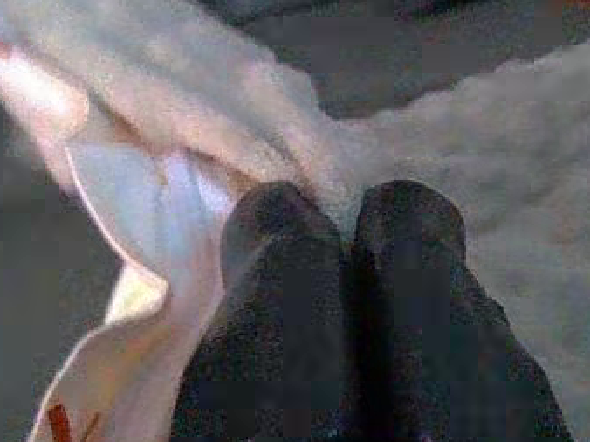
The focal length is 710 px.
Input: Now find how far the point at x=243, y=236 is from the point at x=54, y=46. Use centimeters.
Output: around 7.5 cm
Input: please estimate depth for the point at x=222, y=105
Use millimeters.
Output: around 121 mm
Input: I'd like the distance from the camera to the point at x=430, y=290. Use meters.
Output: around 0.071 m
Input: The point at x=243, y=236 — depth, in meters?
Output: around 0.090 m
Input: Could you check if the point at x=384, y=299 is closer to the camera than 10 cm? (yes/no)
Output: yes
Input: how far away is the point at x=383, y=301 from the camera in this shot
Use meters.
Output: around 0.072 m
